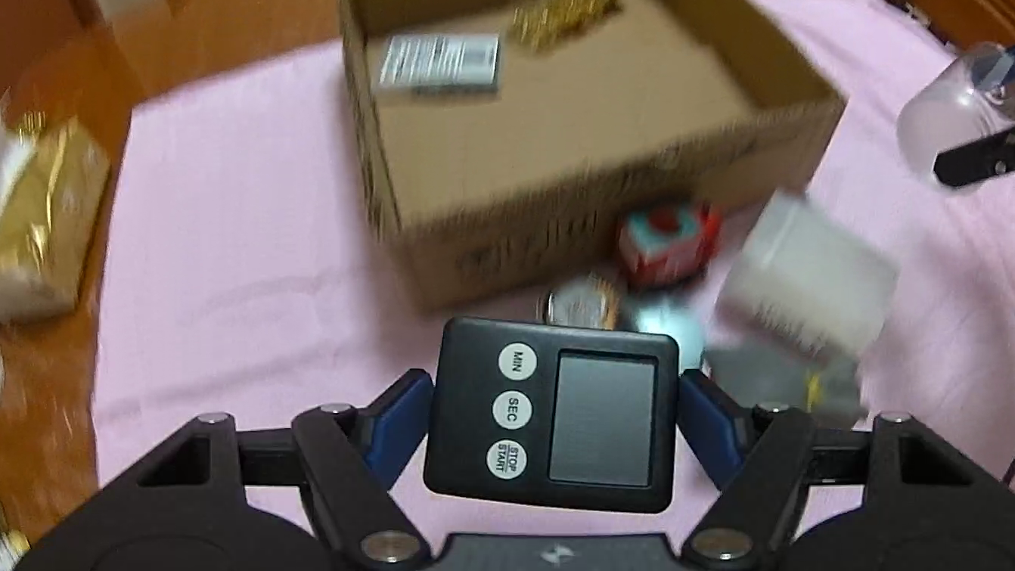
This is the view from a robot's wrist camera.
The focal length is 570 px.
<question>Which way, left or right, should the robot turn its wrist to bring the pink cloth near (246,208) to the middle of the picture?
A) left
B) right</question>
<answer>A) left</answer>
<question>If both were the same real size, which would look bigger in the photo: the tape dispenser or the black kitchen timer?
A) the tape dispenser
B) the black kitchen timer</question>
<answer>B) the black kitchen timer</answer>
